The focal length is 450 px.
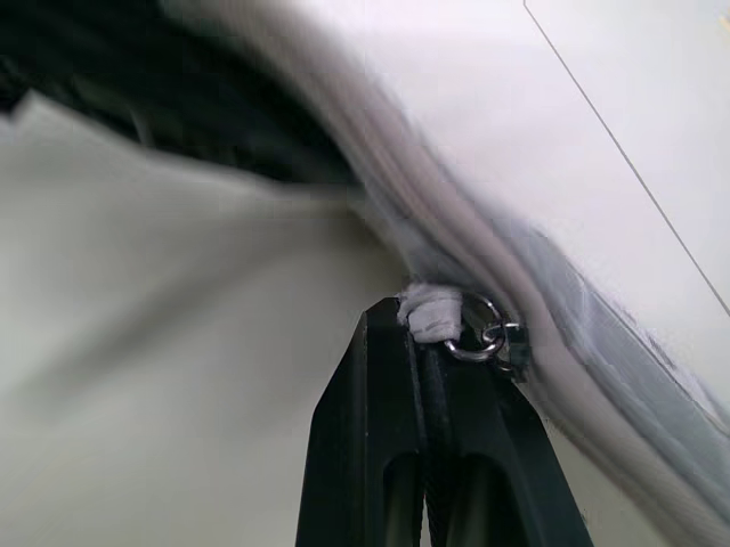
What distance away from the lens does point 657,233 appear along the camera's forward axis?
0.682ft

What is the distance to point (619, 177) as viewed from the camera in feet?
0.71

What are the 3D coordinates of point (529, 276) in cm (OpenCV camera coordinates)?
(2.7, 0.1, 7.2)

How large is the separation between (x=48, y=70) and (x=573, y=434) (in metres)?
0.10

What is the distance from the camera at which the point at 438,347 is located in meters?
0.07

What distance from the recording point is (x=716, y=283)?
204 millimetres

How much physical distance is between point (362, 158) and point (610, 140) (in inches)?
8.13

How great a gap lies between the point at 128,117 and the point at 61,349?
66 millimetres

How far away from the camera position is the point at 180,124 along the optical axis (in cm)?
7.7

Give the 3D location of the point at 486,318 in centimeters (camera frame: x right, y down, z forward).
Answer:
(2.0, 0.7, 7.2)

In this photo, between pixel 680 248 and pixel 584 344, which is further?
pixel 680 248

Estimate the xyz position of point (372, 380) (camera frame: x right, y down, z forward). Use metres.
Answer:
(0.002, 0.015, 0.065)

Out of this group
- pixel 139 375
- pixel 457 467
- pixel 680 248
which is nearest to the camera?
pixel 457 467

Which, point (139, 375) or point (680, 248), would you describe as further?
point (680, 248)

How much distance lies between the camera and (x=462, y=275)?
7.6cm

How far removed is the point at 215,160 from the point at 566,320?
0.07 meters

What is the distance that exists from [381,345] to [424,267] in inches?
0.67

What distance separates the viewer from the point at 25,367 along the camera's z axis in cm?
10.9

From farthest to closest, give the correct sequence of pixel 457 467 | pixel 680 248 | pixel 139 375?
pixel 680 248
pixel 139 375
pixel 457 467

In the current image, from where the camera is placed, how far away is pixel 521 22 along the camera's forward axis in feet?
0.81

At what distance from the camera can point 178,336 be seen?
0.12 meters

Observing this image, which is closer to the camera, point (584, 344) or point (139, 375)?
point (584, 344)

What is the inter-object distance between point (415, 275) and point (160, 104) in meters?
0.05
